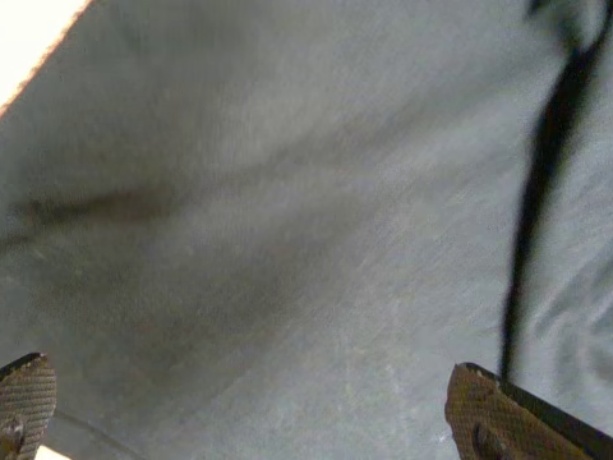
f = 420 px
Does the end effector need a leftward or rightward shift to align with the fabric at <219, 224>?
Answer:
Left, judging by the image.
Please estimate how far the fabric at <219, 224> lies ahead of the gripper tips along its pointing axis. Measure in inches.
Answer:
Still 3.8 in.
